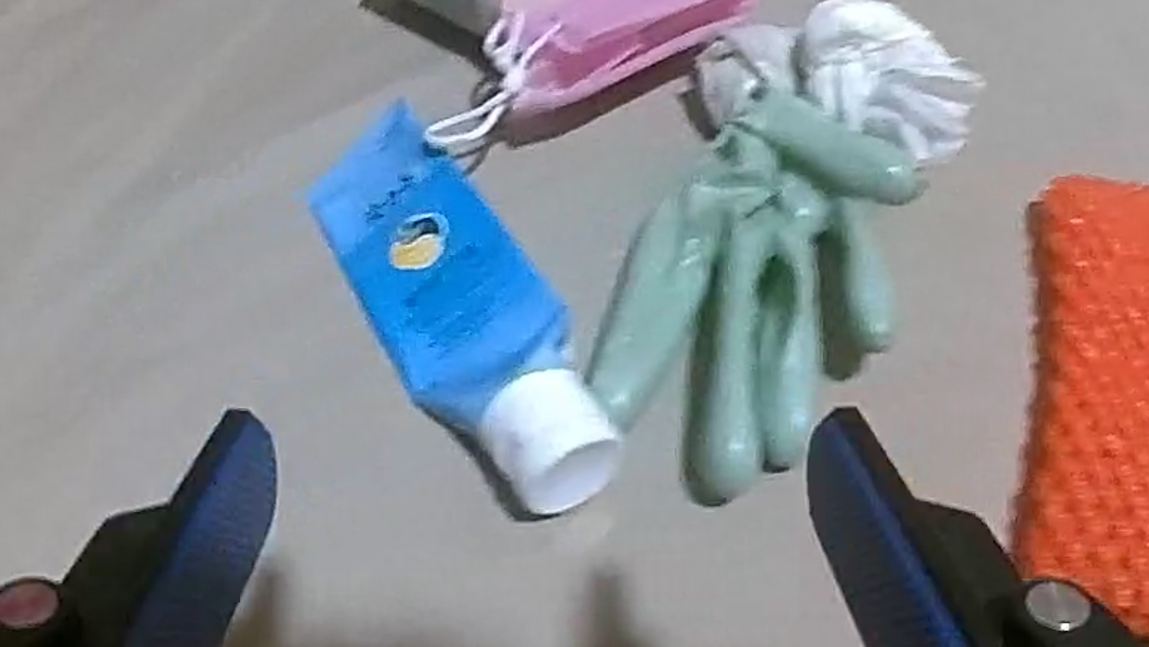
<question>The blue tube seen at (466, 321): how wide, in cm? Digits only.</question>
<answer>4.7</answer>
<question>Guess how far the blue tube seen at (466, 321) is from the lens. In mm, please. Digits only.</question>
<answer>238</answer>
